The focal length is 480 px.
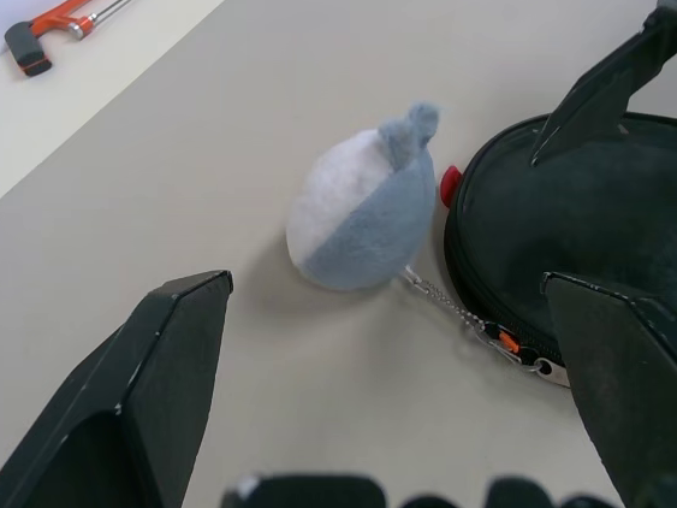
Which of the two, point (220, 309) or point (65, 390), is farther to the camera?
point (220, 309)

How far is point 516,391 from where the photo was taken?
21.1cm

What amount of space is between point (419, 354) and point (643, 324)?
0.159 metres

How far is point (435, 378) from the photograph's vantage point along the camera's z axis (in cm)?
21.8

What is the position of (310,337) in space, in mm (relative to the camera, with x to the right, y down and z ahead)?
(-13, 41, 236)

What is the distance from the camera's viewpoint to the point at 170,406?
70mm

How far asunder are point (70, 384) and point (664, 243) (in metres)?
0.252

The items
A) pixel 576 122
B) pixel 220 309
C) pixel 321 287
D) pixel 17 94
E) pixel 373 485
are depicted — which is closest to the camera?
pixel 373 485

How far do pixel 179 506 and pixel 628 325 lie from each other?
75mm

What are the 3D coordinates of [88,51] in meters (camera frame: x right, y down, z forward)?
(-0.233, -0.189, 0.440)

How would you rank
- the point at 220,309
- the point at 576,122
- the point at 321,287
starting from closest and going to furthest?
the point at 220,309
the point at 576,122
the point at 321,287

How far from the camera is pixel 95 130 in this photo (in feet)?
1.185

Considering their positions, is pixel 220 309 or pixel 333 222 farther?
pixel 333 222

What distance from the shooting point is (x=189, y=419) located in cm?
7.7

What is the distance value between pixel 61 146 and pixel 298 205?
24.1 centimetres

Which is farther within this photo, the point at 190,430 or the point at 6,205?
the point at 6,205

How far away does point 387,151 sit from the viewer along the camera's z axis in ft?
0.664

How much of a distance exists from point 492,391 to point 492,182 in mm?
110

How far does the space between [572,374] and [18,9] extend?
0.589m

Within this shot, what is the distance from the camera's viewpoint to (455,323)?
23.0cm

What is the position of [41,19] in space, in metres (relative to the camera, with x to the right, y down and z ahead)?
(-0.298, -0.235, 0.474)

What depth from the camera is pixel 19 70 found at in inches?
17.43

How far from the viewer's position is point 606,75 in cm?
17.2
